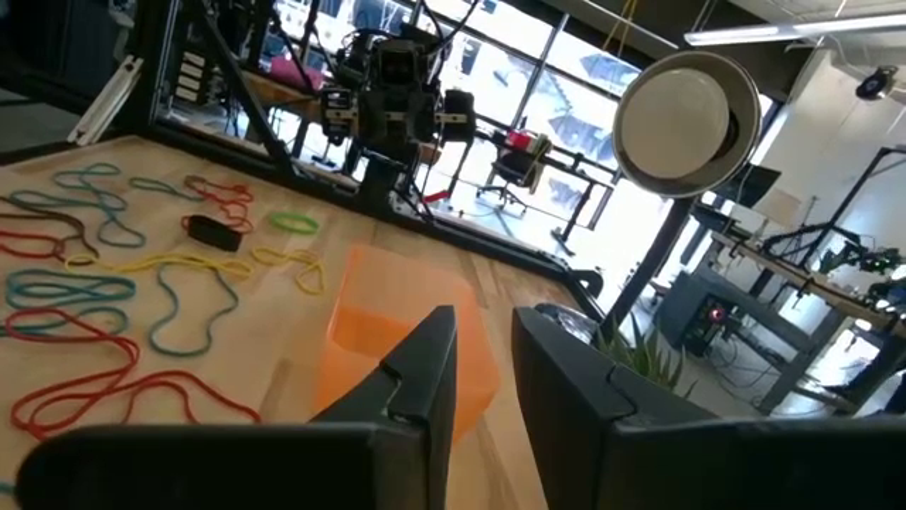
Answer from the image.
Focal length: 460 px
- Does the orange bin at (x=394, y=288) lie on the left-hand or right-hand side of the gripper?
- Left.
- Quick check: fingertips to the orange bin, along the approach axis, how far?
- Around 33.2 cm.
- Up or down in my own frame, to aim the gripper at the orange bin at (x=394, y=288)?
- Down.
